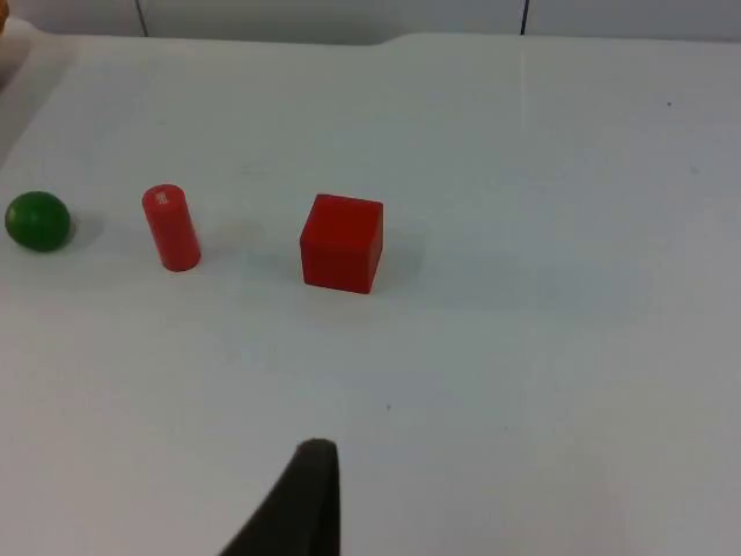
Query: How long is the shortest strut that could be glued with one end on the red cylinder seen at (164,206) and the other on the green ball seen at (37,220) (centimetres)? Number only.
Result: 7.2
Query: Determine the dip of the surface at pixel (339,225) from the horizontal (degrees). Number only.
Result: 2
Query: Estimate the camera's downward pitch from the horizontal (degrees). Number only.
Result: 48
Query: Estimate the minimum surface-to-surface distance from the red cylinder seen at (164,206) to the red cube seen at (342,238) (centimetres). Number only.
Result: 8.1
